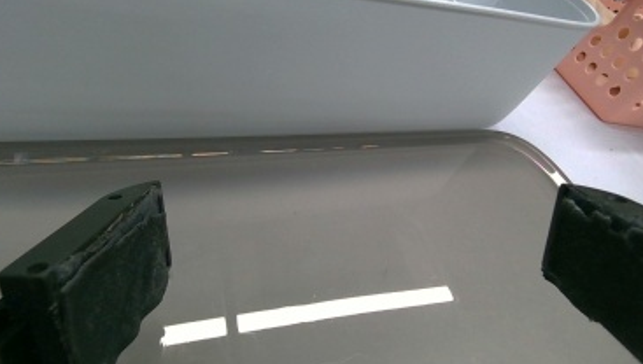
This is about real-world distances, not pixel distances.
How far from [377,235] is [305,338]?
0.056 meters

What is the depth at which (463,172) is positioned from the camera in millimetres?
209

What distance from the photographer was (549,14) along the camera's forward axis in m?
0.229

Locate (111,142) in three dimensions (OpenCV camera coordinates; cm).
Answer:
(-8.4, -1.6, 15.1)

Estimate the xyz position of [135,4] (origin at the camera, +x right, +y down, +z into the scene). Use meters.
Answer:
(-0.054, -0.052, 0.110)

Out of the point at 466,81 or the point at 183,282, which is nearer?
the point at 183,282

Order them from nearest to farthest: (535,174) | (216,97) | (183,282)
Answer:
(183,282) < (216,97) < (535,174)

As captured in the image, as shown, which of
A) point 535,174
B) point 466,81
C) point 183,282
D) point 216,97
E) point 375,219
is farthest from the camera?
point 535,174

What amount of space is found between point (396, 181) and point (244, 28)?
3.99 inches

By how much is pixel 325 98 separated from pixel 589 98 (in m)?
0.273

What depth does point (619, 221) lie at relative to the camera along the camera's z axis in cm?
7.2

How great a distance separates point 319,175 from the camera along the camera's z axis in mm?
175

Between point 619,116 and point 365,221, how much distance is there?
0.885 feet

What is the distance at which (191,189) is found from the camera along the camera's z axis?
0.150m

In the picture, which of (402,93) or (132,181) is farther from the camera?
(402,93)

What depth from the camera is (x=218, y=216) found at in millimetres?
147

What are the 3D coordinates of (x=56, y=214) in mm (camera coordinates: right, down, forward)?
(-91, 11, 129)

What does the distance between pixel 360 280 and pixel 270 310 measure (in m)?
0.038

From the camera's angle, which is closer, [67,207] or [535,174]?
[67,207]

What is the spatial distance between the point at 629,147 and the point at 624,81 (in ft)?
0.170

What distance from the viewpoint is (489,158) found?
22.5 centimetres

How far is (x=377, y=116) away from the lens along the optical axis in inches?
7.59

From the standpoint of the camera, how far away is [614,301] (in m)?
0.073
